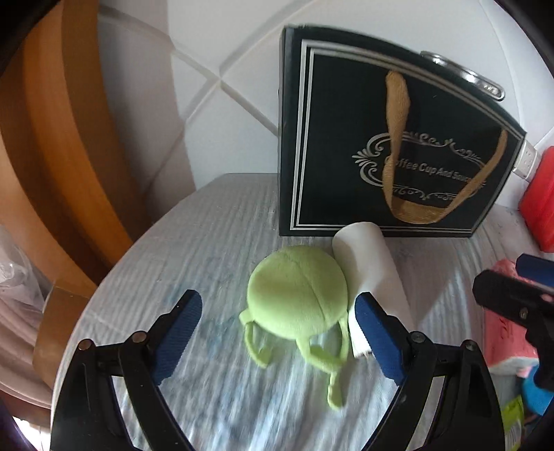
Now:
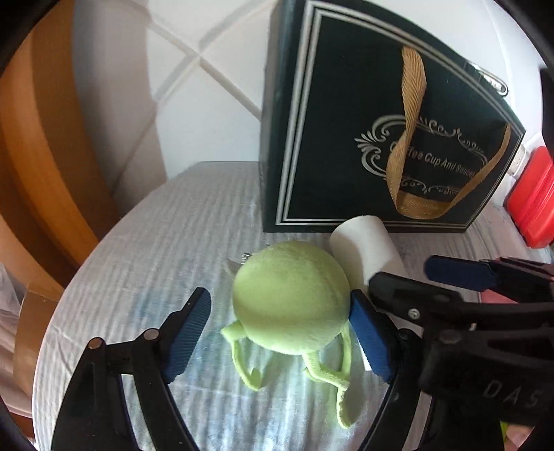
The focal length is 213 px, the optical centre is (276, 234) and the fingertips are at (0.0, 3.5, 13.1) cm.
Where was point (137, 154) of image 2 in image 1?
[167, 166]
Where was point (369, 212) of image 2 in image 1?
[370, 218]
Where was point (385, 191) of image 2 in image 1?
[383, 199]
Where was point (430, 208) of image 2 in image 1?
[428, 214]
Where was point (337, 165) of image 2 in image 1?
[339, 178]
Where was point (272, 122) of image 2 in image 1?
[284, 145]
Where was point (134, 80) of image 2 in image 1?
[162, 100]
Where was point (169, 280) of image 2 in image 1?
[198, 274]
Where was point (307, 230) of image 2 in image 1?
[317, 235]
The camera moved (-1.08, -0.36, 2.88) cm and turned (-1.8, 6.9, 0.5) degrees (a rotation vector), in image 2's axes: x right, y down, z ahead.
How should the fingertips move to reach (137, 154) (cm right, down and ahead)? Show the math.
In image 1: (167, 166)
Lens distortion: too large to triangulate
Depth ≈ 21.7 cm
Right of the camera ≈ -17.8 cm
Down from the camera ≈ -10.2 cm
Offset = (right, down, depth) − fingertips = (-17.8, -10.2, 21.7) − (0.0, 3.5, 13.1) = (-17.8, -13.7, 8.6) cm
Would closing now pinch that exact spot? no
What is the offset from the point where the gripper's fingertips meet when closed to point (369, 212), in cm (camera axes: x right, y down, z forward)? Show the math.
In image 1: (370, 218)
Lens distortion: small
Corrected for the turn = (370, 218) rotated by (1.8, -6.9, -0.5) degrees = (341, 211)
Parallax in x = 341 − 369 = -28 px
Pixels from centre = 341 − 276 = 65 px
Depth = (focal length × move right − pixels from centre × move ahead) ÷ parallax = (213 × (-1.08) − 65 × 2.88) ÷ (-28) = (-230.04 − 187.2) ÷ (-28) = -417.24 ÷ (-28) = 14.9 cm
Right of the camera ≈ 7.1 cm
Down from the camera ≈ -1.7 cm
Offset = (right, down, depth) − fingertips = (7.1, -1.7, 14.9) − (0.0, 3.5, 13.1) = (7.1, -5.2, 1.8) cm
Would closing now pinch that exact spot? no
